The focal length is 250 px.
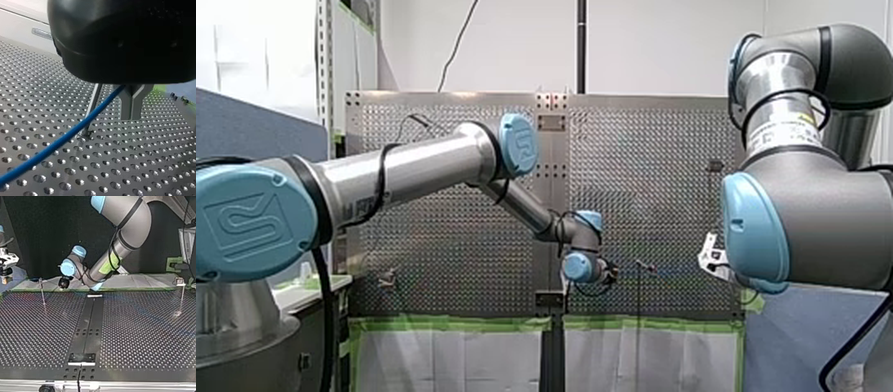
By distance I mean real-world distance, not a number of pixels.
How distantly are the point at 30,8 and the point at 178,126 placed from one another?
3.743ft

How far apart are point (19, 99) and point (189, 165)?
0.223 m

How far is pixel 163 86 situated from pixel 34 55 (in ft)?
1.145

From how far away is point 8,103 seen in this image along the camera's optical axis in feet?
0.971

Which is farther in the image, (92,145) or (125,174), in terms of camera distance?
(92,145)

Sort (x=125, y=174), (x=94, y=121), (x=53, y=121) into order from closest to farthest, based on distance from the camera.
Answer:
1. (x=125, y=174)
2. (x=53, y=121)
3. (x=94, y=121)

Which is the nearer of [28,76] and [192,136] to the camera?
[192,136]

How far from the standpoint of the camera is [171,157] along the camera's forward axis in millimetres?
291

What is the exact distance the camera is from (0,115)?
263 mm

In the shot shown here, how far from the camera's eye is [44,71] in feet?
1.554

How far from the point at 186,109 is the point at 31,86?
1.149ft

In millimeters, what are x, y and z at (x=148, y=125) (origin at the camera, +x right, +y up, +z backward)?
(78, -42, -375)

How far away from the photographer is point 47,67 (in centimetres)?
51.0

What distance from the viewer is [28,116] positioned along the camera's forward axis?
28.0 cm

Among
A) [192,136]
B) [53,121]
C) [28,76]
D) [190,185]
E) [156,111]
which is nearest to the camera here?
[190,185]

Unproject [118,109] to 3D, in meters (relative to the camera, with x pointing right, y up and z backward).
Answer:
(0.034, -0.018, -0.403)

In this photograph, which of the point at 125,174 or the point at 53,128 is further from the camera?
the point at 53,128

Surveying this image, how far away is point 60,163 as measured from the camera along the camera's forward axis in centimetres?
22.1

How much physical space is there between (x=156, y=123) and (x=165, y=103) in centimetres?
15.9

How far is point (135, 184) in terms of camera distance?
218 mm

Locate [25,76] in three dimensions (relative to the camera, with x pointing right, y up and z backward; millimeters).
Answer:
(-117, 35, -410)

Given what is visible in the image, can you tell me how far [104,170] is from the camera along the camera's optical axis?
22.2 cm

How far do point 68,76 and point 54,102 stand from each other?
0.164m
